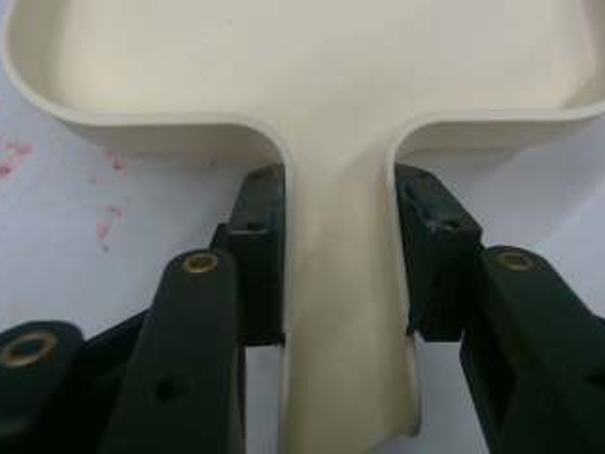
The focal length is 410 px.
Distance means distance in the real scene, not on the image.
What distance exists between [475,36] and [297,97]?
0.061m

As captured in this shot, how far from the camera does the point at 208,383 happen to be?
0.160 ft

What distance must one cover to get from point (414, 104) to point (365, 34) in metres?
0.029

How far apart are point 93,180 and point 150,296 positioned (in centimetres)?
4.4

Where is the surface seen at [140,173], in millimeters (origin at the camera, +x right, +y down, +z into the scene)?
(-54, -18, 138)

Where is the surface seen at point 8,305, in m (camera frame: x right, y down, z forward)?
(-0.096, 0.026, 0.137)

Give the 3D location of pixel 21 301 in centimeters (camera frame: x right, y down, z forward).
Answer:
(-9.2, 2.4, 13.7)

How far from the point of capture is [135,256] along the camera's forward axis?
0.443ft

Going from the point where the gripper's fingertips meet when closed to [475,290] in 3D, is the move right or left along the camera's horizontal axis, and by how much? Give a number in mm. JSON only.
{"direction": "right", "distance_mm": 22}

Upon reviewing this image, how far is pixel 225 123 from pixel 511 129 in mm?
71

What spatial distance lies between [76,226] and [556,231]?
0.156m

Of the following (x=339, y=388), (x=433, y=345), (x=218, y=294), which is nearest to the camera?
(x=218, y=294)

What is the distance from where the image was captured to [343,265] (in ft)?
0.344

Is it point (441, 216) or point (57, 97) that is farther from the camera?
point (57, 97)

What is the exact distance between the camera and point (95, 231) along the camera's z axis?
0.137 metres

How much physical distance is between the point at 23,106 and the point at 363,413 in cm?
15.0

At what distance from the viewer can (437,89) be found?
124 millimetres

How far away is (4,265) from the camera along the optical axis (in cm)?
13.9

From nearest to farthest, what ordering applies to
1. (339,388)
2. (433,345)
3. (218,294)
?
(218,294) < (339,388) < (433,345)

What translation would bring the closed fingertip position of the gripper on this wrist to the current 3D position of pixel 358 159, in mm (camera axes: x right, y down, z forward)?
(8, -15, 10)

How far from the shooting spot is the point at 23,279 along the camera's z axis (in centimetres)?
13.8

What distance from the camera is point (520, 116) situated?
0.096 meters

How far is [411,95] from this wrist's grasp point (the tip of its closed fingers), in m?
0.046

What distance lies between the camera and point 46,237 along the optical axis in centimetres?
13.9

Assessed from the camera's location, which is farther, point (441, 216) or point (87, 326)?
point (87, 326)

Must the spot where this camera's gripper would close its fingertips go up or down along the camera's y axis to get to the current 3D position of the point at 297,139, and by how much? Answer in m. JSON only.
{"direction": "up", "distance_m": 0.021}

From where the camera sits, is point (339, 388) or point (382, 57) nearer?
point (339, 388)
